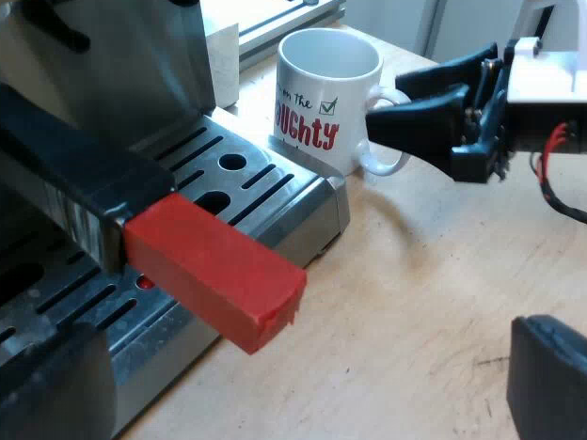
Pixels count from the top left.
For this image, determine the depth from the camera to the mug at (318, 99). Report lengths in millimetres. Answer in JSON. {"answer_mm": 415}
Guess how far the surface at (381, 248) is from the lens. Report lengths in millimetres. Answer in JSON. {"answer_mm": 422}
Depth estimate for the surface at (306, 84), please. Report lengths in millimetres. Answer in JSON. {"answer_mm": 409}
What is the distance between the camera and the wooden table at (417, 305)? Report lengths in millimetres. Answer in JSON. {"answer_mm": 385}
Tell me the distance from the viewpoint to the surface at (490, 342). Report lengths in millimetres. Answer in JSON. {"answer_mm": 367}
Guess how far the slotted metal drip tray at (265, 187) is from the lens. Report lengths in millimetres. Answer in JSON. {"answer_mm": 374}
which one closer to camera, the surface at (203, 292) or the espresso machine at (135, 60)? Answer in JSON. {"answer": "surface at (203, 292)"}
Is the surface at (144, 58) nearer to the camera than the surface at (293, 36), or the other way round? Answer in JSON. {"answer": "surface at (144, 58)"}
